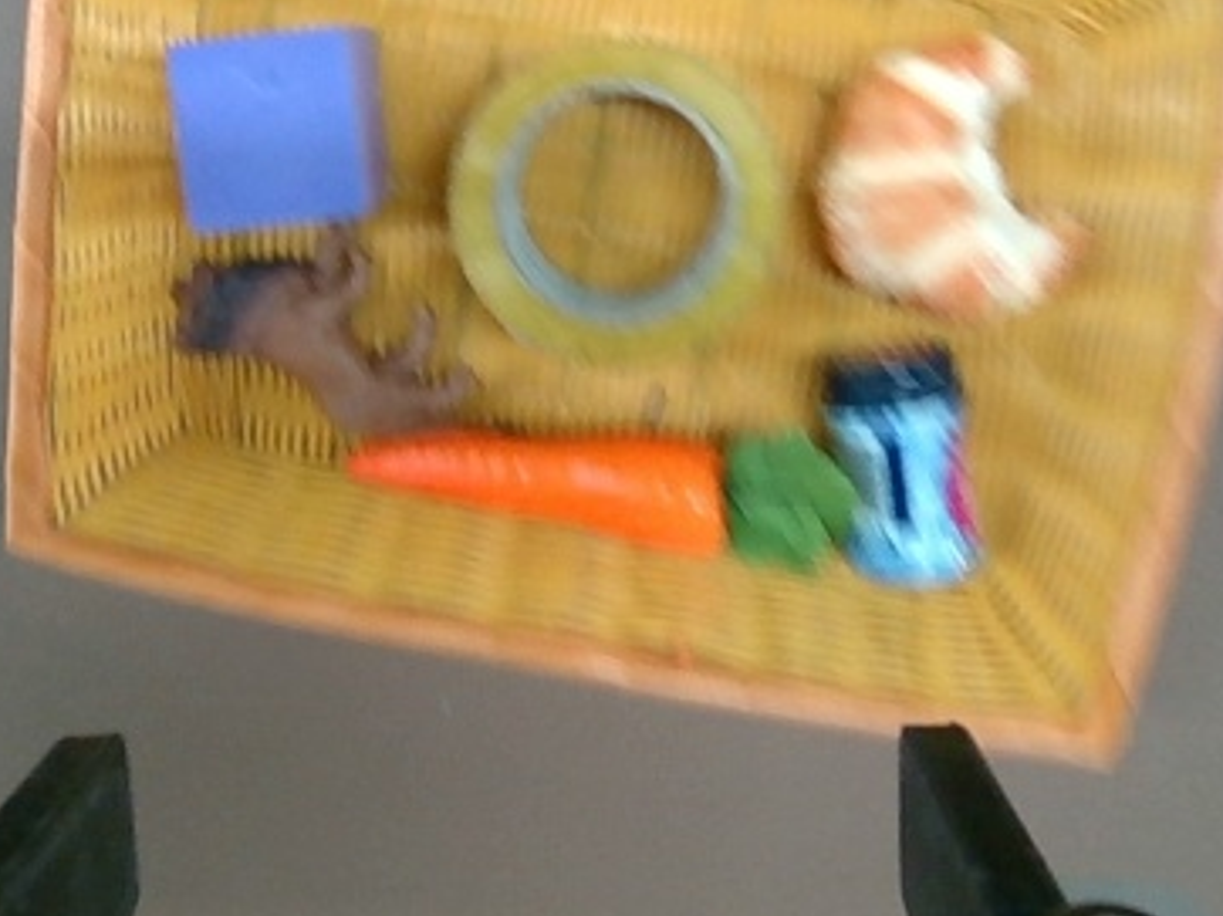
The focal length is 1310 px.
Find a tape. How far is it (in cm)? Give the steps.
Location: (548, 309)
Endpoints: (451, 202), (782, 202)
Apparent span = 782 − 451 = 331 px
Actual span ≈ 11.2 cm
Distance from the camera = focal length × actual span / apparent span = 1310 × 11.2 / 331 = 44.3 cm
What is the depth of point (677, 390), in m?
0.488
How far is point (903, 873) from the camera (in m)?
0.147
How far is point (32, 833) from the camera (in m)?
0.125
